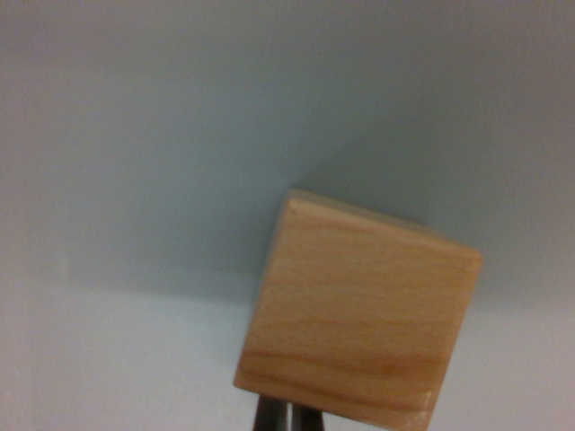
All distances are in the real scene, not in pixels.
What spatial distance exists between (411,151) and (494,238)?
3.4 centimetres

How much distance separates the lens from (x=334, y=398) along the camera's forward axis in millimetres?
120

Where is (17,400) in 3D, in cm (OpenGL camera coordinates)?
(-7.7, -5.0, -15.6)

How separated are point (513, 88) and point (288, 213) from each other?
0.247 feet

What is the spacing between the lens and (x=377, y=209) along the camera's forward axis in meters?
0.150

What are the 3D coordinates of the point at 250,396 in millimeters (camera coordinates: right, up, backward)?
(-12, -50, -157)

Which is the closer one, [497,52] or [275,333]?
[275,333]

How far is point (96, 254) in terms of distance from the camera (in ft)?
0.493

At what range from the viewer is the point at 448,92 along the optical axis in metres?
0.147

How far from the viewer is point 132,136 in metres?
0.146

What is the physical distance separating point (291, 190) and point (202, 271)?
0.034 metres

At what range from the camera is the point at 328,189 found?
14.9 centimetres

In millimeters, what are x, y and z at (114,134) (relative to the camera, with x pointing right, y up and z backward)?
(-47, 23, -146)

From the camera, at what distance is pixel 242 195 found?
149 mm

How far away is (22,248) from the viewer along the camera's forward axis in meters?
0.150

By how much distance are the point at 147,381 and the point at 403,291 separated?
8.1 cm

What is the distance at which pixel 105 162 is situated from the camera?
0.483 feet

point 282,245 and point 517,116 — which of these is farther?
point 517,116

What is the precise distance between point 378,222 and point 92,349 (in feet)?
0.294
